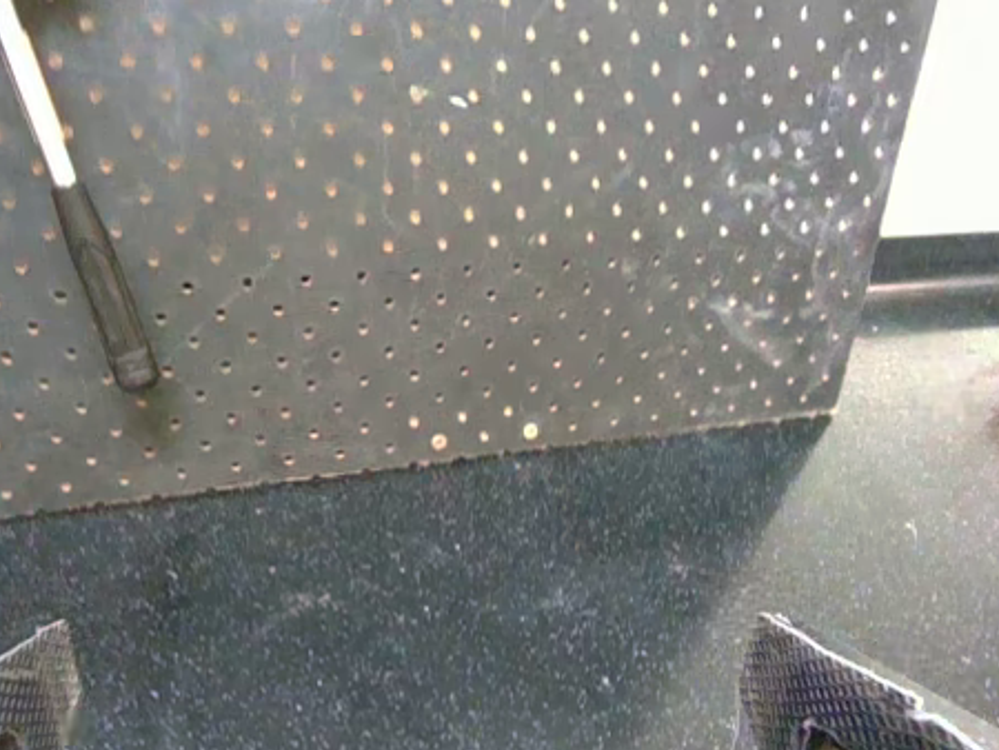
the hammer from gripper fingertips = 10.0 in
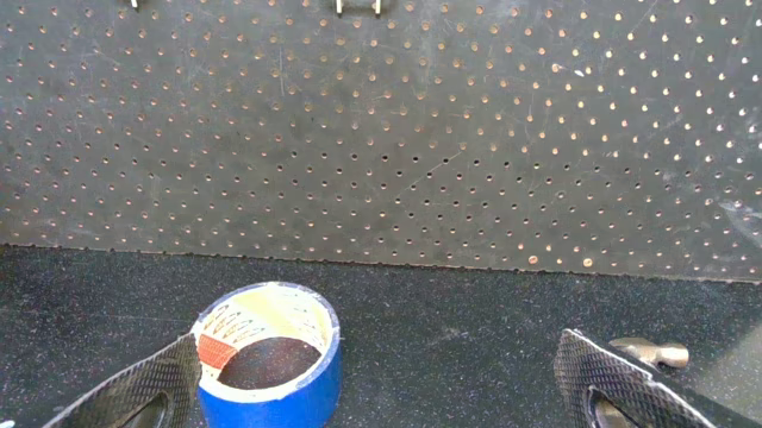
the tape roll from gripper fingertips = 7.6 in
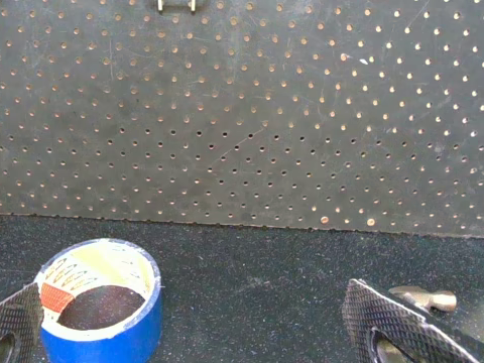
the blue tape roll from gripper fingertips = 5.2 in
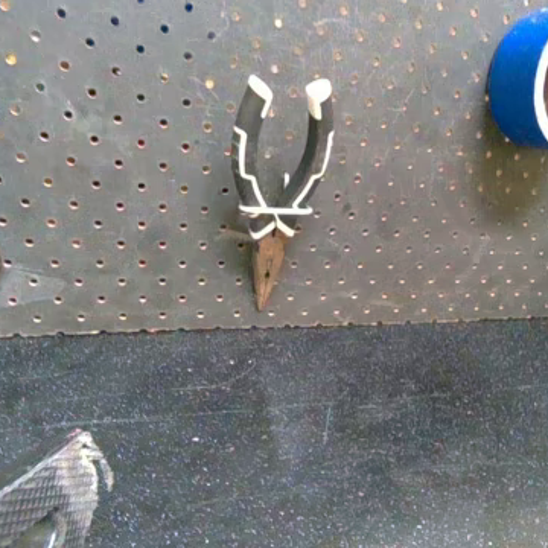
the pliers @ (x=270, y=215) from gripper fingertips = 9.0 in
